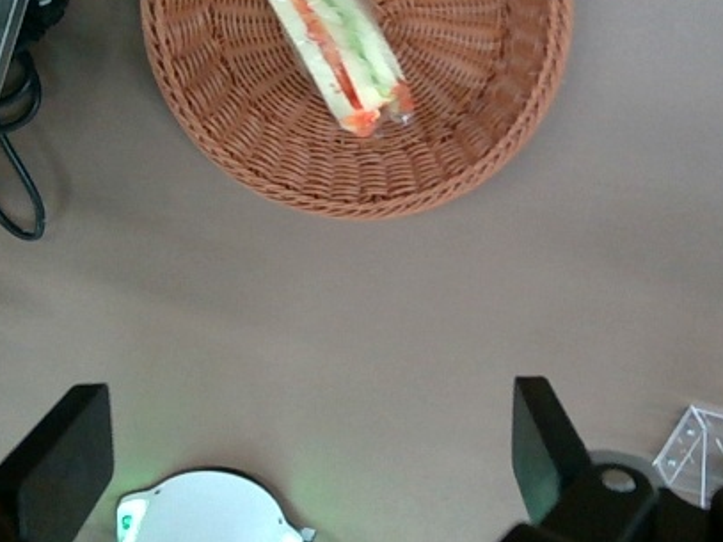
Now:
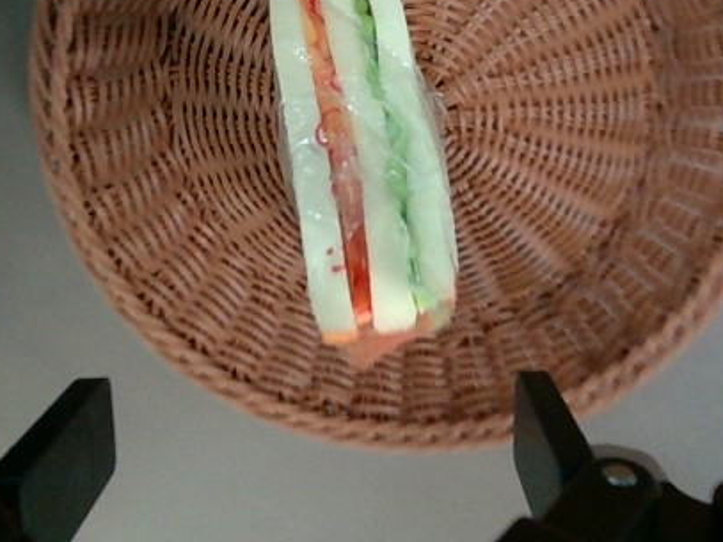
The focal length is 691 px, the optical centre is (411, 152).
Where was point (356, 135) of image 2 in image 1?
[328, 29]
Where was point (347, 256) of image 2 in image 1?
[341, 85]
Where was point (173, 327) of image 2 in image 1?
[273, 181]
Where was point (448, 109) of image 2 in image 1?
[379, 5]
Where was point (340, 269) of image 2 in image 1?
[339, 91]
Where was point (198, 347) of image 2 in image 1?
[290, 188]
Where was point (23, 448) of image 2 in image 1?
on the gripper
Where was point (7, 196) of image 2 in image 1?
[153, 151]
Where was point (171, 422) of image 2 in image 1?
[294, 257]
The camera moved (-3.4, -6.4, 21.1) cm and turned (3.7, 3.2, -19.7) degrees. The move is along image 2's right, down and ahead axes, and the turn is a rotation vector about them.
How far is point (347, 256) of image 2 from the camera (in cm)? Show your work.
In image 1: (341, 85)
Lens distortion: small
Without the rotation = (341, 85) rotated by (-3.7, -3.2, 19.7) degrees = (322, 102)
Parallax in y = 102 − 256 = -154 px
Pixels from centre = 102 − 152 = -50 px
Depth = (focal length × move down − pixels from centre × move ahead) ÷ parallax = (691 × (-6.4) − (-50) × 21.1) ÷ (-154) = (-4422.4 − (-1055)) ÷ (-154) = -3367.4 ÷ (-154) = 21.9 cm
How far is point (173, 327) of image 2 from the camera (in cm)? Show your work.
In image 1: (273, 181)
Lens distortion: small
Without the rotation = (273, 181) rotated by (-3.7, -3.2, 19.7) degrees = (223, 170)
Parallax in y = 170 − 327 = -157 px
Pixels from centre = 170 − 152 = 18 px
Depth = (focal length × move down − pixels from centre × move ahead) ÷ parallax = (691 × (-6.4) − 18 × 21.1) ÷ (-157) = (-4422.4 − 379.8) ÷ (-157) = -4802.2 ÷ (-157) = 30.6 cm
